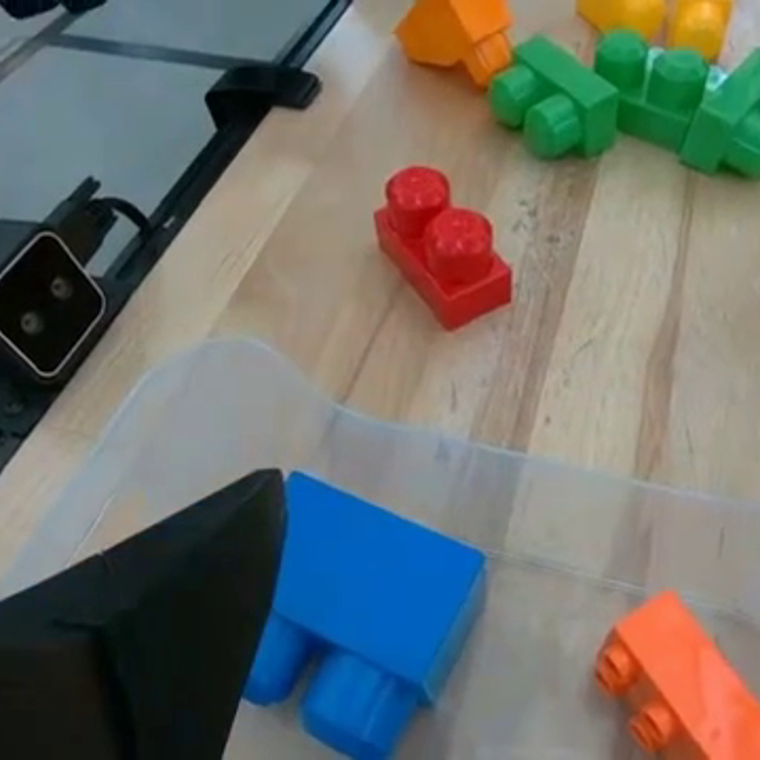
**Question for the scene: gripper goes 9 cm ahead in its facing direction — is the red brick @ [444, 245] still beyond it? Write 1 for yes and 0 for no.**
1

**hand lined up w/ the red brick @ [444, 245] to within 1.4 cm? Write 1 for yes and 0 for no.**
0

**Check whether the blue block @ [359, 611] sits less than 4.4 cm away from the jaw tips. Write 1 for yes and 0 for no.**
0

